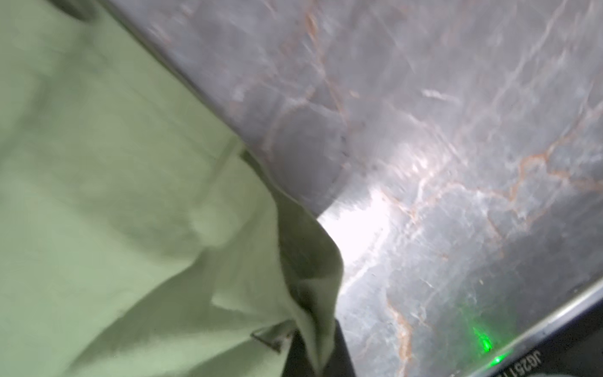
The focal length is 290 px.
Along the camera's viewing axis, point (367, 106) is 12.7 centimetres out.
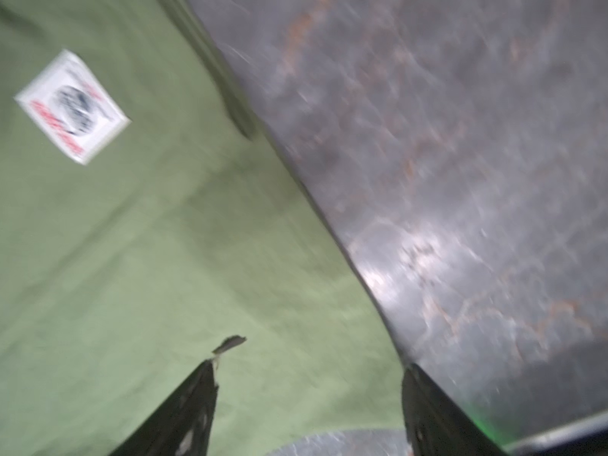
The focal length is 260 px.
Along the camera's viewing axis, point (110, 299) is 17.2 centimetres out.
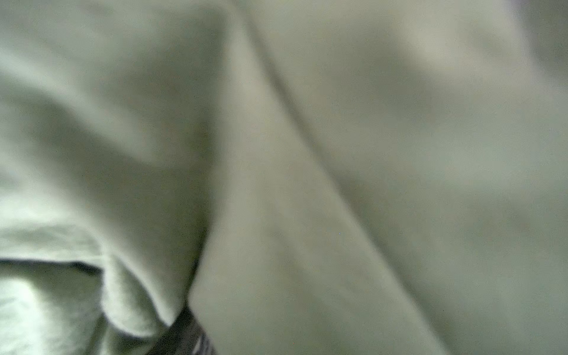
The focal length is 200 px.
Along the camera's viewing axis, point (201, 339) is 8.0 centimetres out.
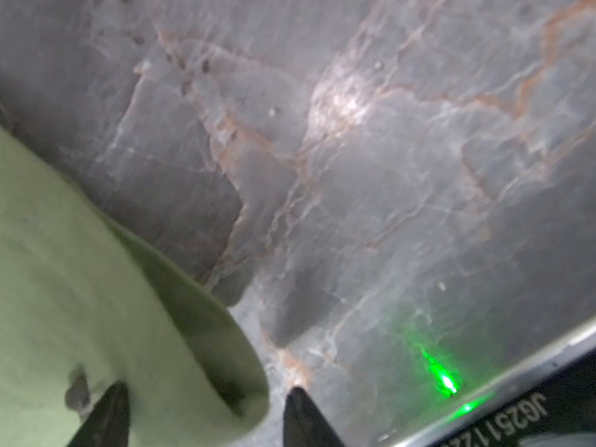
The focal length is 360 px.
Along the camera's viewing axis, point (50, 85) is 6.5 centimetres out.
